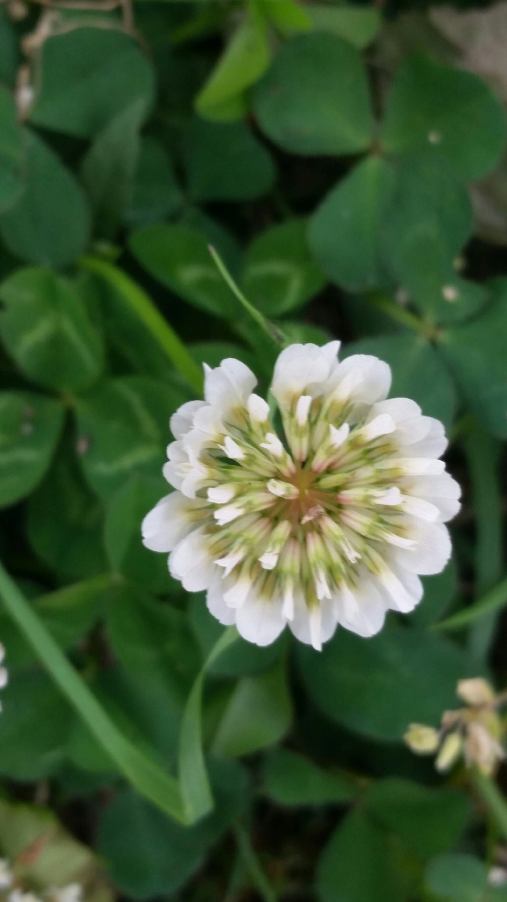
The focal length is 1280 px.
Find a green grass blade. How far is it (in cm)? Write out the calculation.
Location: (194, 740)
Edges: (188, 820), (225, 630)
Size in the image = sqrt((225 - 188)^2 + (820 - 630)^2) = 194 px
True size: about 1.4 cm
Depth = focal length * true size / size in the image = 1280 * 1.4 / 194 = 9.2 cm
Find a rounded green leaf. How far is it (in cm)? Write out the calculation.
Location: (382, 680)
Edges: (305, 684), (462, 675)
Size in the image = sqrt((462 - 305)^2 + (684 - 675)^2) = 157 px
True size: about 1.4 cm
Depth = focal length * true size / size in the image = 1280 * 1.4 / 157 = 11.4 cm
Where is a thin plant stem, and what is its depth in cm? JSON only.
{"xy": [245, 302], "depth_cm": 8.1}
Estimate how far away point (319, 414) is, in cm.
8.2
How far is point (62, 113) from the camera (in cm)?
11.5
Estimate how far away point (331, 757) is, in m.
0.128
